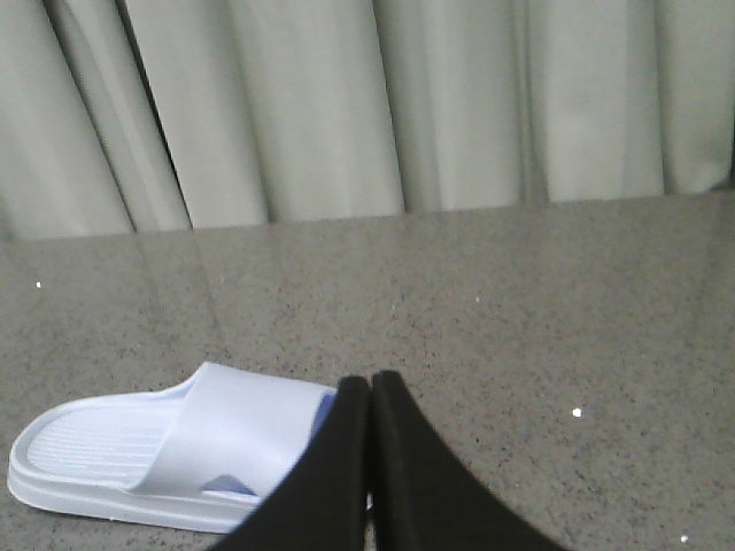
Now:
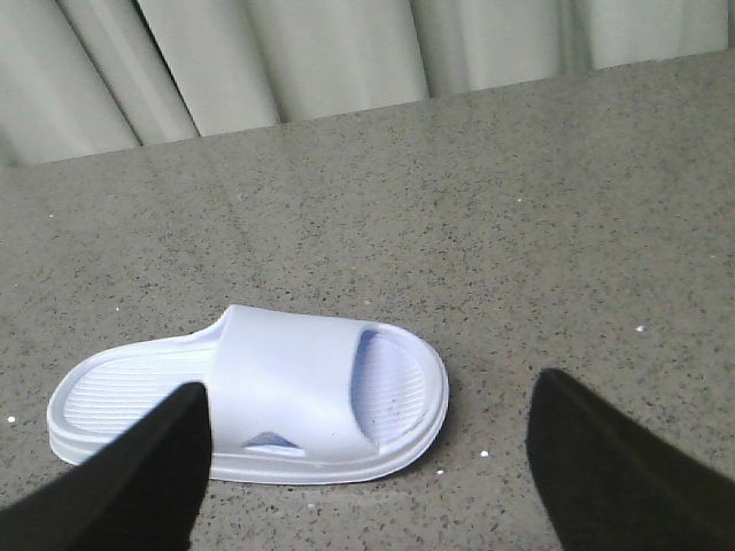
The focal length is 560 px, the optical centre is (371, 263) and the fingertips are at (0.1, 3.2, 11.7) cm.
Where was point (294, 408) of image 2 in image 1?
[255, 453]
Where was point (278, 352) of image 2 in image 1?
[244, 404]
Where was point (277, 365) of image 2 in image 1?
[242, 415]
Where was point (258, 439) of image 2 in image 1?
[216, 482]
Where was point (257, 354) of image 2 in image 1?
[224, 403]
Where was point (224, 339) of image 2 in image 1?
[193, 393]
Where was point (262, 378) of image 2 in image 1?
[227, 424]
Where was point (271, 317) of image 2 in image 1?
[240, 376]
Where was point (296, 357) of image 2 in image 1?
[261, 409]
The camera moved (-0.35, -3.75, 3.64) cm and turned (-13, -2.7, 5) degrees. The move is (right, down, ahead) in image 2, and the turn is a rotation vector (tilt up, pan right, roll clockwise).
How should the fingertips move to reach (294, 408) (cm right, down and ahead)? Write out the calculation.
Match in image 1: (255, 453)
Lens distortion: small
With the camera's turn undone = (255, 453) rotated by (13, 2.7, -5) degrees = (298, 326)
Disparity in y = 326 - 408 = -82 px
Pixels from centre = 326 - 263 = 63 px
Depth = (focal length × move down - pixels from centre × move ahead) / disparity = (560 × (-3.75) - 63 × 3.64) / (-82) = (-2100 - 229.32) / (-82) = -2329.32 / (-82) = 28.4 cm
Right of the camera = (x - centre x) × depth / focal length = (294 - 371) × 28.4 / 560 = -3.9 cm
Down from the camera = (y - centre y) × depth / focal length = (408 - 263) × 28.4 / 560 = 7.4 cm
Offset = (right, down, depth) - fingertips = (-3.9, 7.4, 28.4) - (0.1, 3.2, 11.7) = (-4.0, 4.2, 16.7) cm
Would closing now pinch that exact spot? no
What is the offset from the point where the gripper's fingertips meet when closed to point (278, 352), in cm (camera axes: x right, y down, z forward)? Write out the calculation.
Match in image 1: (244, 404)
Lens distortion: small
With the camera's turn undone = (244, 404) rotated by (13, 2.7, -5) degrees = (282, 282)
Disparity in y = 282 - 352 = -70 px
Pixels from centre = 282 - 263 = 19 px
Depth = (focal length × move down - pixels from centre × move ahead) / disparity = (560 × (-3.75) - 19 × 3.64) / (-70) = (-2100 - 69.16) / (-70) = -2169.16 / (-70) = 31.0 cm
Right of the camera = (x - centre x) × depth / focal length = (278 - 371) × 31.0 / 560 = -5.1 cm
Down from the camera = (y - centre y) × depth / focal length = (352 - 263) × 31.0 / 560 = 4.9 cm
Offset = (right, down, depth) - fingertips = (-5.1, 4.9, 31.0) - (0.1, 3.2, 11.7) = (-5.2, 1.7, 19.3) cm
Would closing now pinch that exact spot? no
